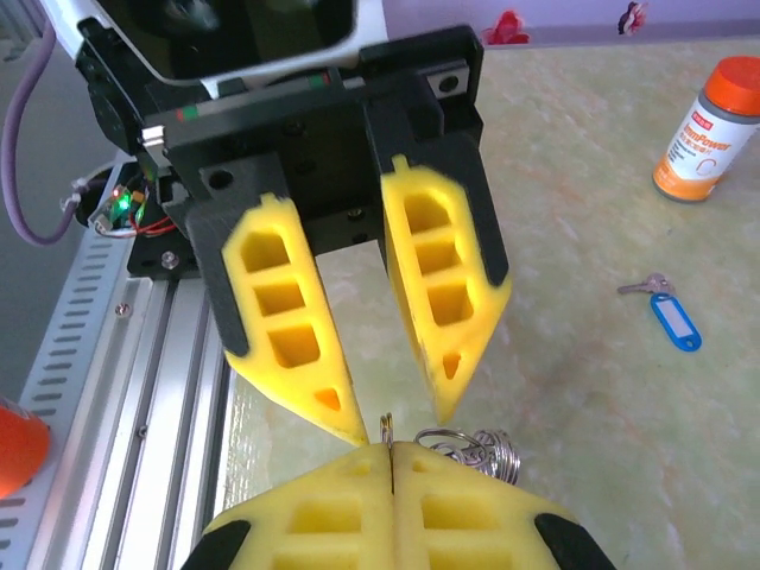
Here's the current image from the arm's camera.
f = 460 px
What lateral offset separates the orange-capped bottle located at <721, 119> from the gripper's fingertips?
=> 0.254 meters to the right
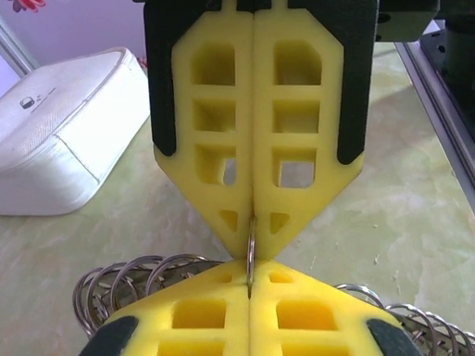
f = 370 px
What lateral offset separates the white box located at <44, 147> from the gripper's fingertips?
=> 0.229 meters to the left
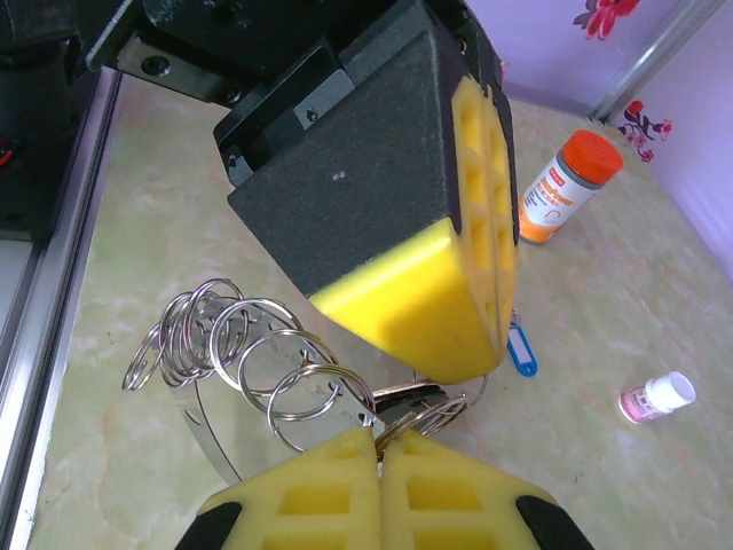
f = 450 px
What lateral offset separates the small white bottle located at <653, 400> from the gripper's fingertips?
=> 0.223 meters to the right
